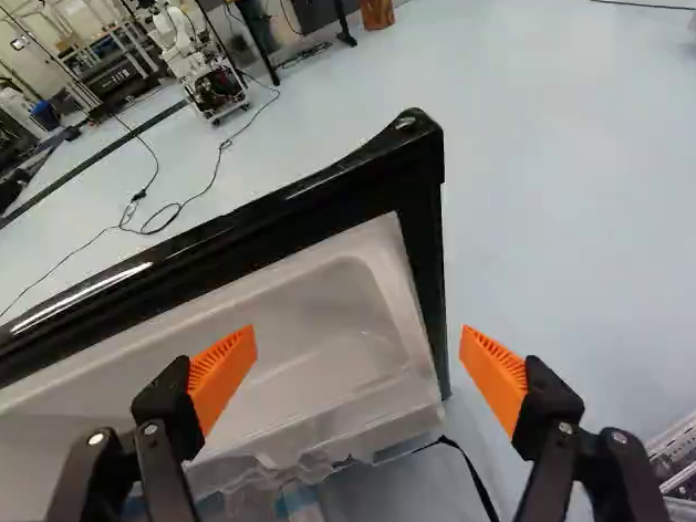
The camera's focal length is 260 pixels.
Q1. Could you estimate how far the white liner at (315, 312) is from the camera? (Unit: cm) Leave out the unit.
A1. 20.3

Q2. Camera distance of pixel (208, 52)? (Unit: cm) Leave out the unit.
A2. 244.0

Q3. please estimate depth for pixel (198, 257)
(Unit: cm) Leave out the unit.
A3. 15.2

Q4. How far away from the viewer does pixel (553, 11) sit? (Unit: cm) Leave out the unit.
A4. 198.7

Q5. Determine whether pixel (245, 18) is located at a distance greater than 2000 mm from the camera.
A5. yes

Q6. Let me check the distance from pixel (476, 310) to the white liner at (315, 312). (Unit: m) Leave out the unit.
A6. 0.819

